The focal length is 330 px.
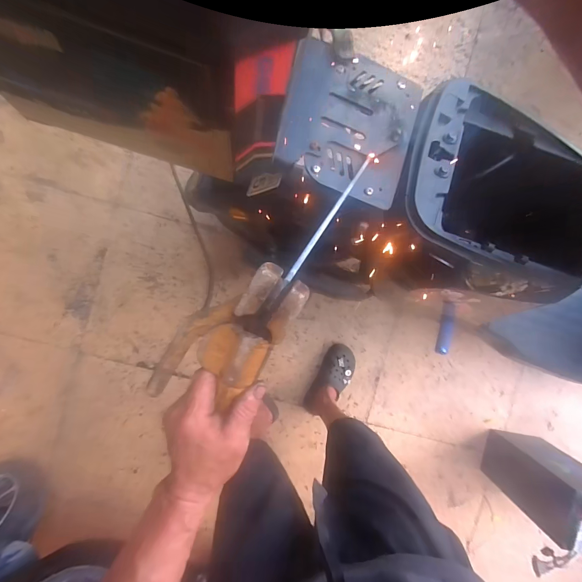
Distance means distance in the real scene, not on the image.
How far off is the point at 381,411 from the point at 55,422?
1.098 meters

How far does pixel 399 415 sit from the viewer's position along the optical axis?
1133mm

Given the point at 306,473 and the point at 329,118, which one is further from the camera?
the point at 306,473

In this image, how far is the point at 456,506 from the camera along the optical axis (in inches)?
44.19

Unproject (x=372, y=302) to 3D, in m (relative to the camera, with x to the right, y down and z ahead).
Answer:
(0.275, 0.039, 1.108)

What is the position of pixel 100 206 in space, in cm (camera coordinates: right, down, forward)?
(-68.8, -30.3, 118.9)

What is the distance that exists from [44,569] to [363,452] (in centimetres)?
83.8

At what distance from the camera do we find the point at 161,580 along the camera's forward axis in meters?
0.266

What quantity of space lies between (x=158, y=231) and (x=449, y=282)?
0.893m

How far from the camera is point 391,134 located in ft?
1.554

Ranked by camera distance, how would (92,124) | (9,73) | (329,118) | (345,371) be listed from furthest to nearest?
(345,371) → (329,118) → (92,124) → (9,73)

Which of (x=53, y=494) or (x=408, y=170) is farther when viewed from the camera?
(x=53, y=494)

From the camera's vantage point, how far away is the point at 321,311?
109.0 cm

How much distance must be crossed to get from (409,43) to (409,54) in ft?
0.098

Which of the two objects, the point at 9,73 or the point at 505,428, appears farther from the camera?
the point at 505,428

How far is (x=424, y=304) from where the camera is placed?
1.108m

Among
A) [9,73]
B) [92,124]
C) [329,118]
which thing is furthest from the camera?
[329,118]

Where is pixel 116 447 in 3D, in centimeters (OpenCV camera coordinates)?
(-61.7, 55.3, 116.6)

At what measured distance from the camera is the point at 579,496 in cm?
78.6

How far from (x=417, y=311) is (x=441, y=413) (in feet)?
1.182

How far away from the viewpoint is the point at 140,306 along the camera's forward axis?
3.752 ft

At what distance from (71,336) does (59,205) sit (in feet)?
1.458

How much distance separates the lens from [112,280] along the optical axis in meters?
1.089
